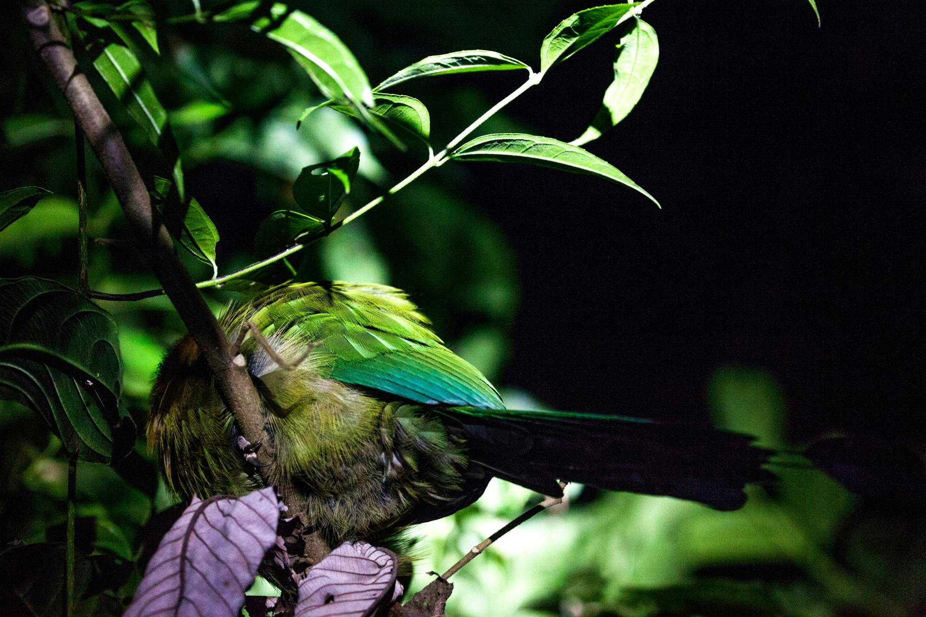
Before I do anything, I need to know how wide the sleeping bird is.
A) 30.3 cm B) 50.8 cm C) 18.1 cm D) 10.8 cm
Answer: D) 10.8 cm
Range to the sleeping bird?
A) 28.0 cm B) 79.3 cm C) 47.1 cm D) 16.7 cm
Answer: C) 47.1 cm
